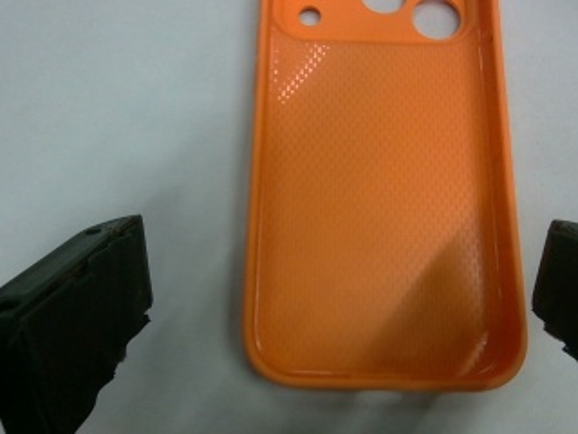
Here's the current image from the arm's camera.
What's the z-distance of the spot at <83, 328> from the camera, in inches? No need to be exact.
3
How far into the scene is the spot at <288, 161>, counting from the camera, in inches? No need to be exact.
5
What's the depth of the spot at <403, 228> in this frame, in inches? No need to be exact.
5
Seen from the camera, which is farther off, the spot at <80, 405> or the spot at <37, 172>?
spot at <37, 172>
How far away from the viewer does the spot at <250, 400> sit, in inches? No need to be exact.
4
